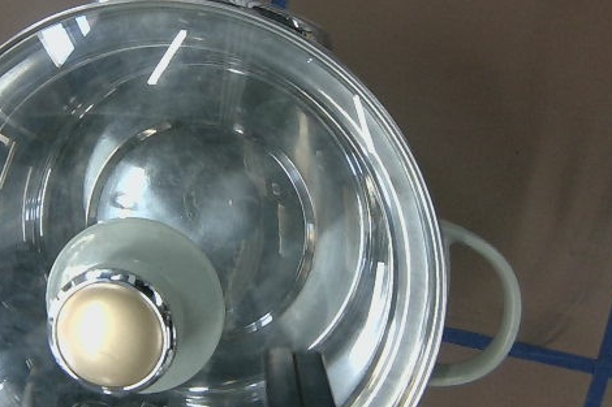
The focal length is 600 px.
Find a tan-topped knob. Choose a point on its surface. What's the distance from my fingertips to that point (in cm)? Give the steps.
Where the fingertips would meet: pixel (292, 388), depth ~ 16.0 cm
Tan-topped knob: pixel (111, 329), depth ~ 20.1 cm
Forward = object depth - fingertip depth = 20.1 - 16.0 = 4.1 cm
Right of the fingertips ~ -5.8 cm
Down from the fingertips ~ -0.4 cm
Total distance = sqrt(forward**2 + right**2 + down**2) = sqrt(4.1**2 + (-5.8)**2 + (-0.4)**2) = 7.1 cm
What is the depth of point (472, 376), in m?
0.26
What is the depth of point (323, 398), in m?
0.13
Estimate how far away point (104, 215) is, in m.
0.32
